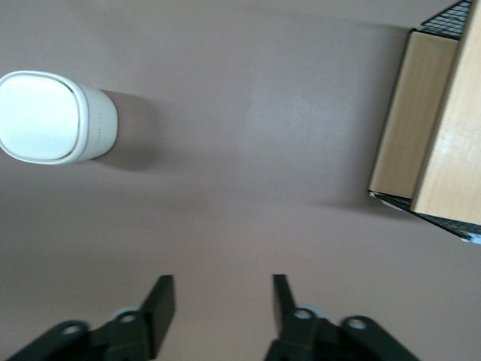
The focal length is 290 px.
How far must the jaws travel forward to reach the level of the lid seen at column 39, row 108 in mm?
261 mm forward.

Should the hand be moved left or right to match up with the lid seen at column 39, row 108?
Left!

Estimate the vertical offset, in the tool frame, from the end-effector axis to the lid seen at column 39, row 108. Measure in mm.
122 mm up in the wrist view.

